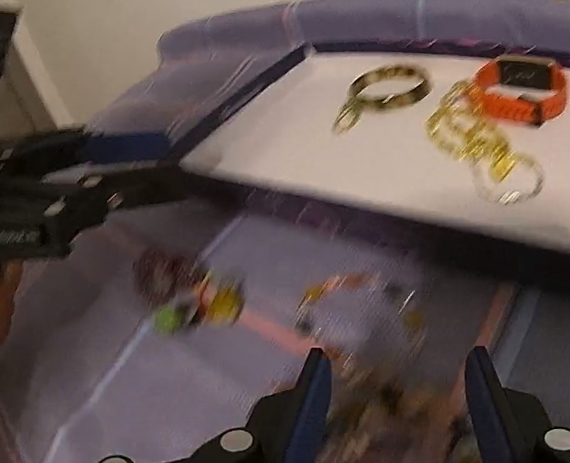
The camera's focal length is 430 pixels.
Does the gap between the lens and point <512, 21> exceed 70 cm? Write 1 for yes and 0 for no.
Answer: 0
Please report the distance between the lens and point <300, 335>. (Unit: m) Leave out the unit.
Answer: 0.185
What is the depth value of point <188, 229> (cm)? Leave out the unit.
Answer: 27.5
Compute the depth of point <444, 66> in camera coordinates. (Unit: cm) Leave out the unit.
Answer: 29.6
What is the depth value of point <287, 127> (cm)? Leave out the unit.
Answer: 32.3
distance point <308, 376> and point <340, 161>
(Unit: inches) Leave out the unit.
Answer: 7.3
